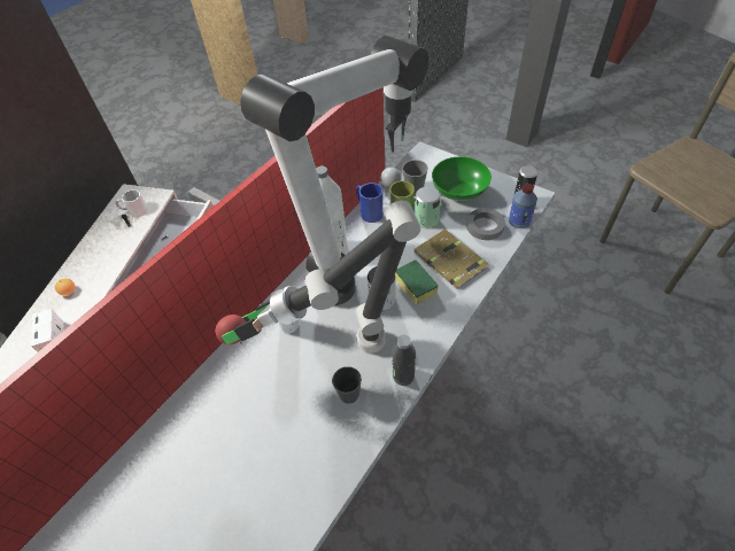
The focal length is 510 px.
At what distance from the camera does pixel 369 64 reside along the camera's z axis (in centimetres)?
105.0

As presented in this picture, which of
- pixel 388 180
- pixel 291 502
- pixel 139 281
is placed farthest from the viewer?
pixel 388 180

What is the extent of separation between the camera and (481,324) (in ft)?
7.57

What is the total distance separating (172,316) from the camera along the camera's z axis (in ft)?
4.59

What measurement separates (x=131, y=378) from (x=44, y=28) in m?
1.25

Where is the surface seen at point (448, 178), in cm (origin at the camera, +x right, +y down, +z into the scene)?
(26.8, -32.2, 170.6)

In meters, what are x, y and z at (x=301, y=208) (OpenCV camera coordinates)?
(-0.145, -0.147, 1.128)

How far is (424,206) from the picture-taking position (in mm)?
1511

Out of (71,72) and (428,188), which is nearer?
(428,188)

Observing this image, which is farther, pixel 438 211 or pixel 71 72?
pixel 71 72

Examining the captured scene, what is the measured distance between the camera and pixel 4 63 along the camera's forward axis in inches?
65.88

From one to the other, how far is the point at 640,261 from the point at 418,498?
5.122ft

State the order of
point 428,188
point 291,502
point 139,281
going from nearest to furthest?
point 291,502, point 139,281, point 428,188

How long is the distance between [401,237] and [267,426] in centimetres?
56.6

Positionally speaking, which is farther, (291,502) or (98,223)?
(98,223)

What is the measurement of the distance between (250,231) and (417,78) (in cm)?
66.6

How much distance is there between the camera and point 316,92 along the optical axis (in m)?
0.96

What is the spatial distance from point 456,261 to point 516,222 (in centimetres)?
23.6

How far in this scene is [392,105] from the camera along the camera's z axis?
121.1 cm

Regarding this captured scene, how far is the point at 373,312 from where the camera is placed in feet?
3.97

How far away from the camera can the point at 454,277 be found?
144.7 cm

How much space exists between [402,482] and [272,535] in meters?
0.92

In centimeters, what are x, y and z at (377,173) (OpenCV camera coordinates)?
(3.9, -40.2, 203.9)
